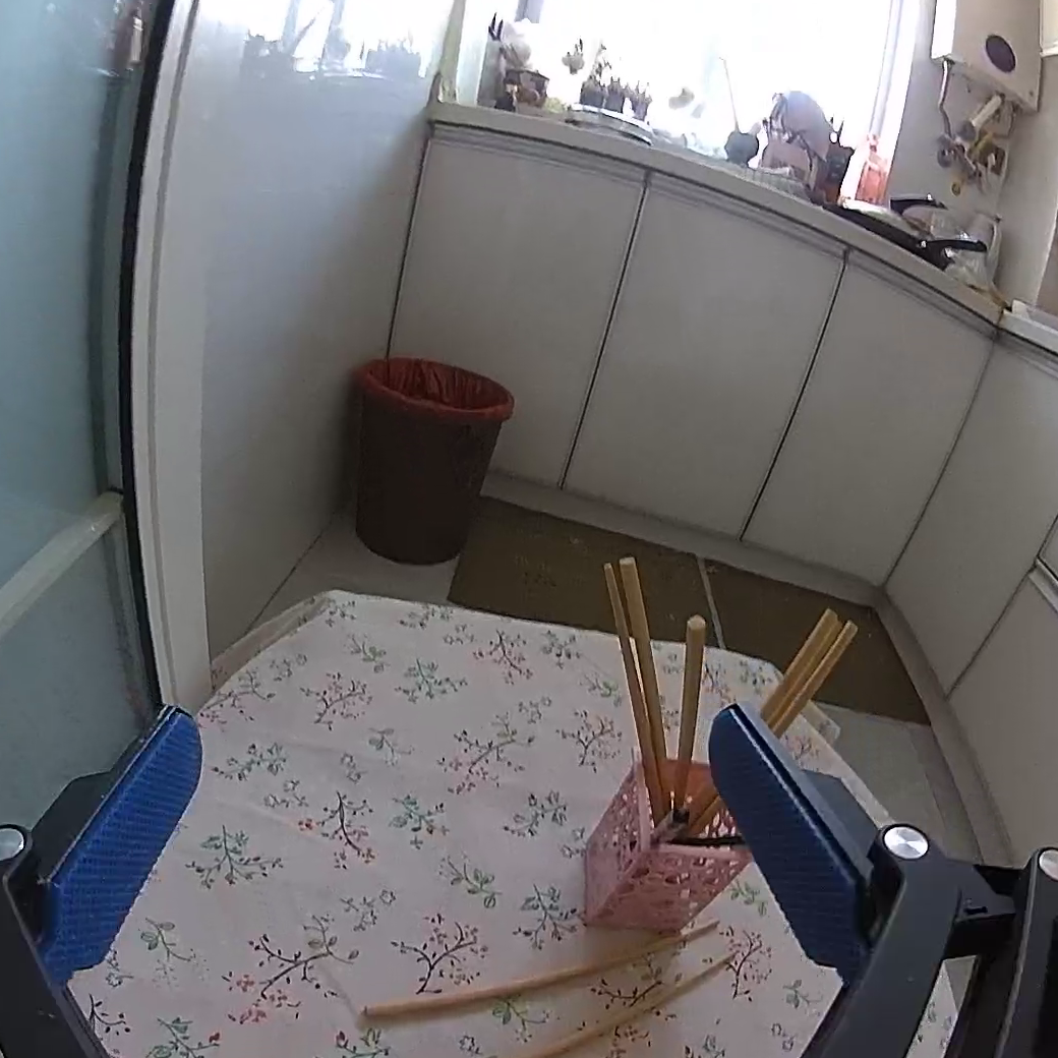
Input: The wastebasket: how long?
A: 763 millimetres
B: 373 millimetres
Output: B
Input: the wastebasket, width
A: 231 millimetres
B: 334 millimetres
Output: A
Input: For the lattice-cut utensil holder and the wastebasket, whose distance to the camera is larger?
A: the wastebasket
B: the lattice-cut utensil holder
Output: A
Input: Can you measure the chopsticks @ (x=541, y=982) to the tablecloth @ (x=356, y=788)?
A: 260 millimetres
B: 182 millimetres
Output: B
